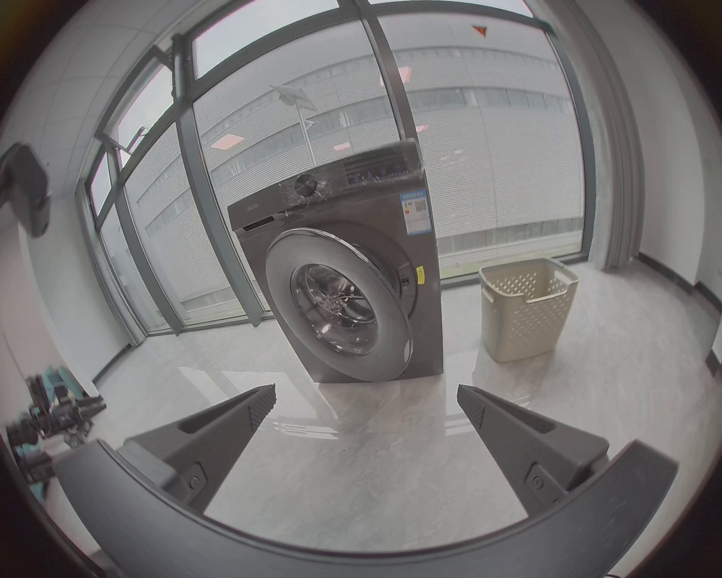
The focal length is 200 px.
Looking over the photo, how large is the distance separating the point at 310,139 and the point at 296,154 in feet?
0.411

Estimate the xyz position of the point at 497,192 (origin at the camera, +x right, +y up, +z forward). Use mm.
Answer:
(863, 611, 1008)

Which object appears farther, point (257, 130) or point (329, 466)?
point (257, 130)

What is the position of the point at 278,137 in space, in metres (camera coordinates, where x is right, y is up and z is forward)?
(-0.530, 0.965, 0.996)

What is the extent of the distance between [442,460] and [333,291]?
643mm

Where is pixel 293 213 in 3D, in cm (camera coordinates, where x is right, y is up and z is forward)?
(-18.4, 20.2, 49.1)

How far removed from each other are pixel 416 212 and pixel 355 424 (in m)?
0.742

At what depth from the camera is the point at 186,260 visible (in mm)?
1474

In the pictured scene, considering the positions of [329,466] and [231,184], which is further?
[231,184]

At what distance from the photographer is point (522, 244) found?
45.50 inches

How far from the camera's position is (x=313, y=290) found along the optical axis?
627mm

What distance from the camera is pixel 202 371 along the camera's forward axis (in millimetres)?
1121

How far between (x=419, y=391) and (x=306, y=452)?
19.28 inches

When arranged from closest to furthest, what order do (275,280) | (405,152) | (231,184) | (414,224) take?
(405,152) < (414,224) < (275,280) < (231,184)

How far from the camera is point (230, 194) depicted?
3.909ft

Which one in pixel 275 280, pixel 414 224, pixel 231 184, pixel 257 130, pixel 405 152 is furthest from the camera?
pixel 231 184

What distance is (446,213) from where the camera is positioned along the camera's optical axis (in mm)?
1116

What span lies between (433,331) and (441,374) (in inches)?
10.33

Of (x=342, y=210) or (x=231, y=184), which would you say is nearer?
(x=342, y=210)

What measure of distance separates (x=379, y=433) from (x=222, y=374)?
1.090 metres

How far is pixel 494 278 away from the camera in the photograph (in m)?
0.750

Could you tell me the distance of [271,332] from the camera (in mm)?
1404

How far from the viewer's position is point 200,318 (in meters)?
1.816
